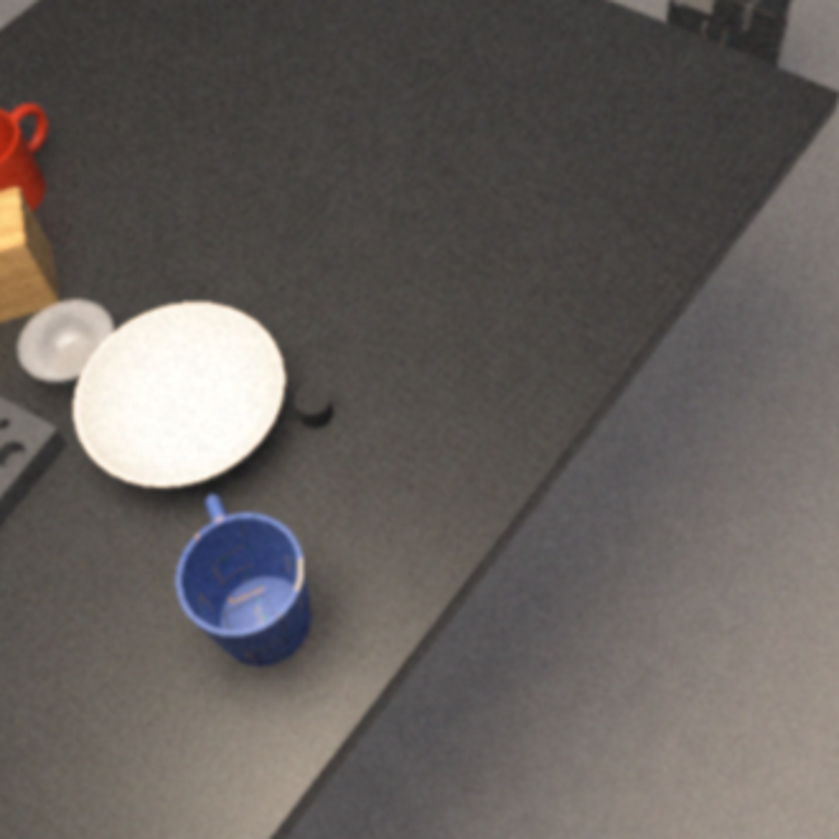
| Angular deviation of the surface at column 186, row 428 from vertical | 90° |
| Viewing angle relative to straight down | 30° |
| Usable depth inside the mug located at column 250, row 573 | 9.0 centimeters |
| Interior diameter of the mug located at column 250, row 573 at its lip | 8.2 centimeters |
